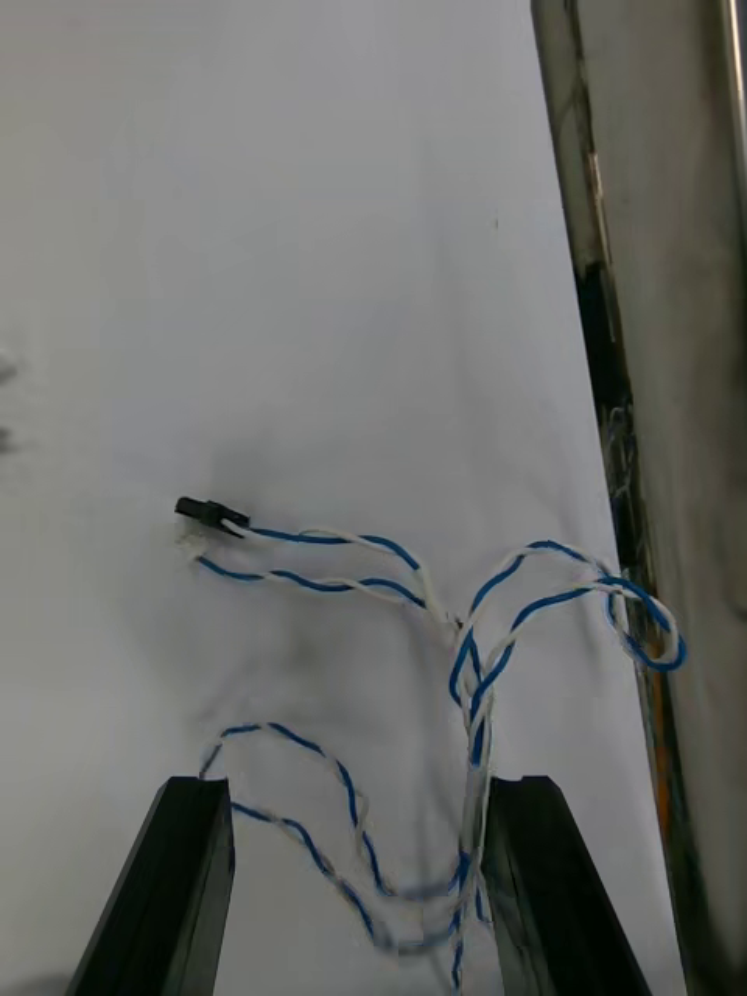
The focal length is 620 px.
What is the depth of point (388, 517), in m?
0.119
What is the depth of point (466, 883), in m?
0.135
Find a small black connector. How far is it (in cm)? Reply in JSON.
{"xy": [206, 514], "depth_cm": 11.7}
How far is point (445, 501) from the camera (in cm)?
11.8
